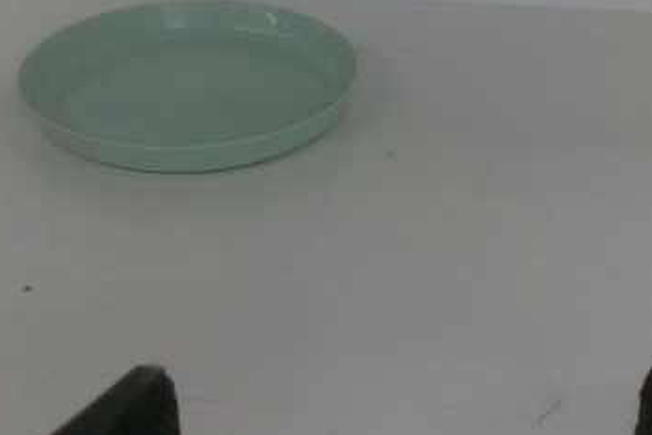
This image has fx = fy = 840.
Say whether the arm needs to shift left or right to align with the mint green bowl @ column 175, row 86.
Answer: left
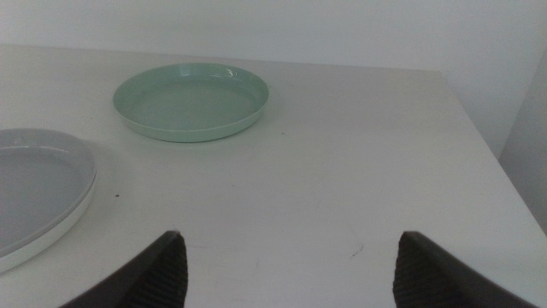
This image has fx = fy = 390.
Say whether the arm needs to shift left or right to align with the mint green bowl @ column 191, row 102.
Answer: left
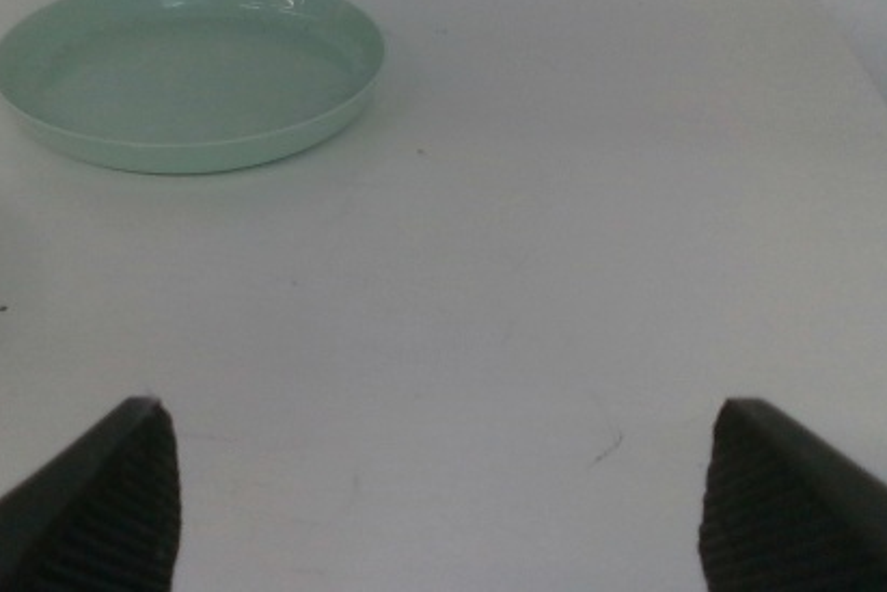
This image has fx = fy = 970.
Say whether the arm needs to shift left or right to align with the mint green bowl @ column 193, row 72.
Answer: left
